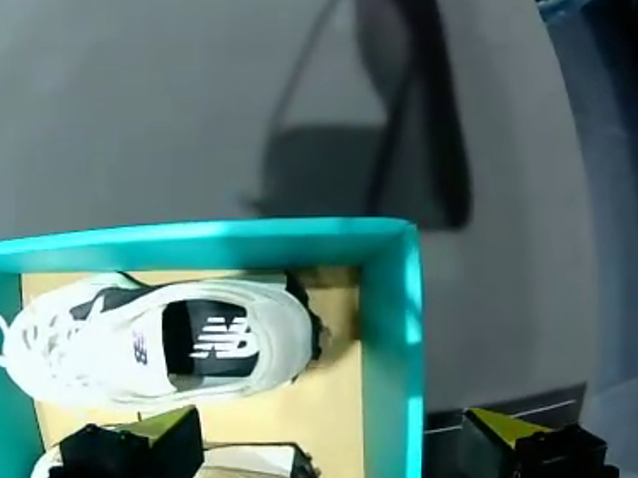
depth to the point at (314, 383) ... 11.6 inches
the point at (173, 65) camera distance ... 13.1 inches
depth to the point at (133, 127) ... 12.7 inches
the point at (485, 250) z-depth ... 12.8 inches
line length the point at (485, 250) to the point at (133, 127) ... 14.6 inches
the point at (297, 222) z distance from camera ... 6.9 inches
